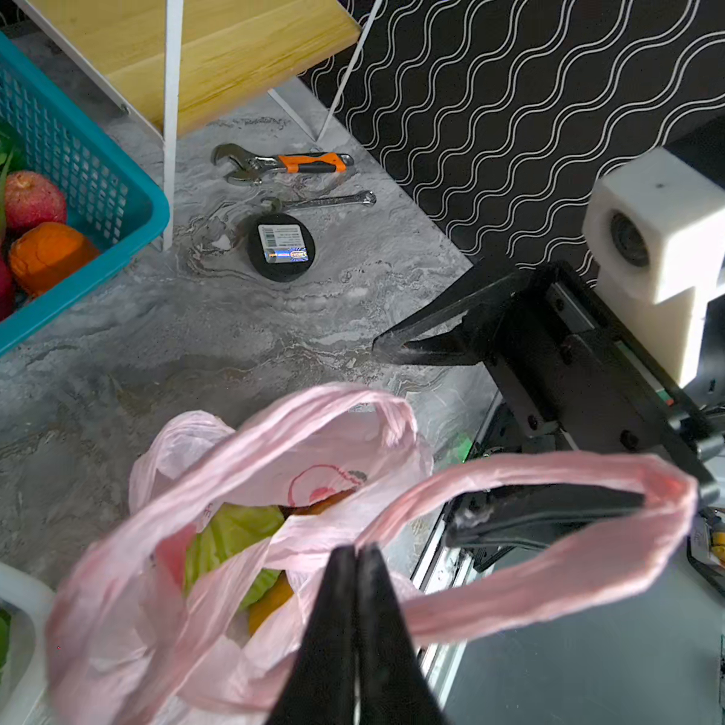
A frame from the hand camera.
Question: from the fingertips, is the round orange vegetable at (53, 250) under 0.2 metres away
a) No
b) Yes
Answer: a

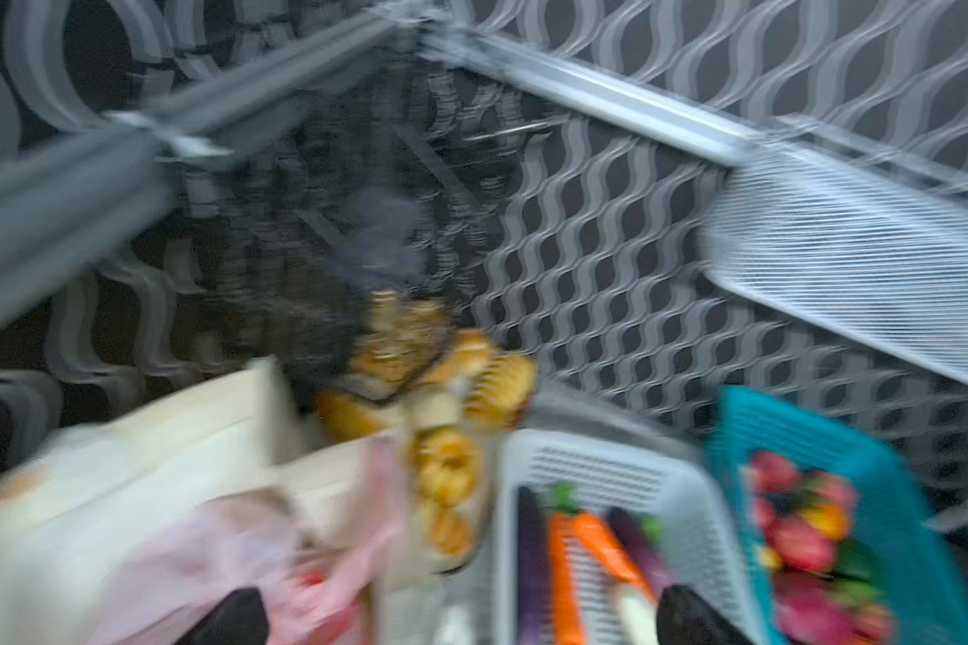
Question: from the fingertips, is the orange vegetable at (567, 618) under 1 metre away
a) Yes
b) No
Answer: a

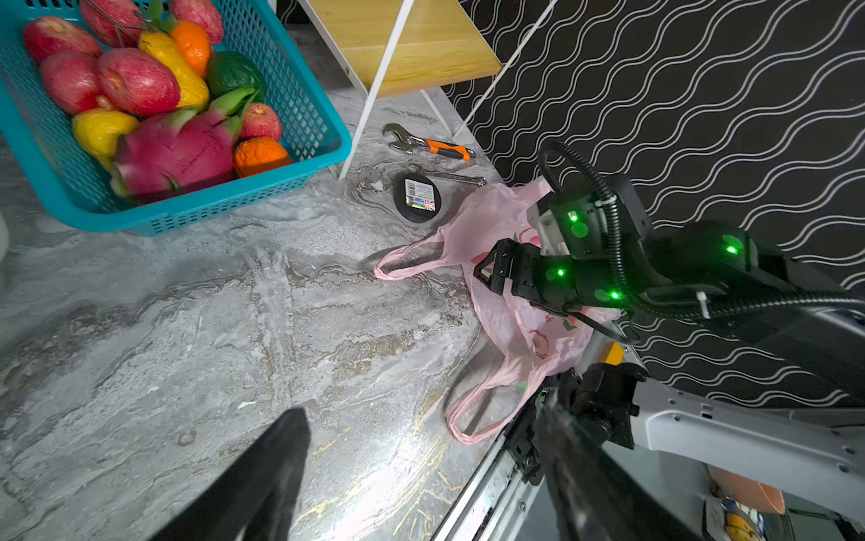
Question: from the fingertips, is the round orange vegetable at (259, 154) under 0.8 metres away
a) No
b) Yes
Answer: b

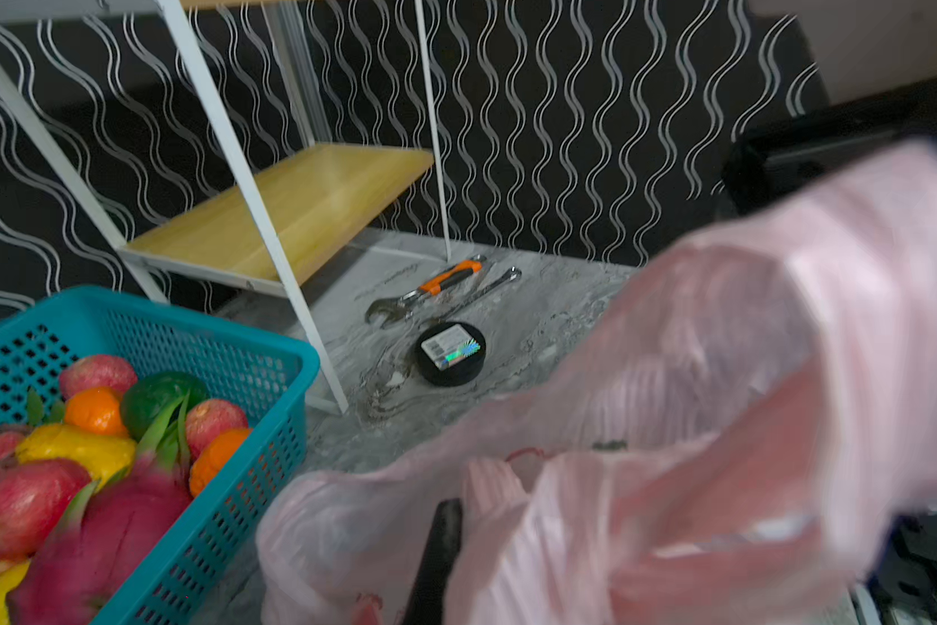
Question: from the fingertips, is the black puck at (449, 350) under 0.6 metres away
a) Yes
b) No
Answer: a

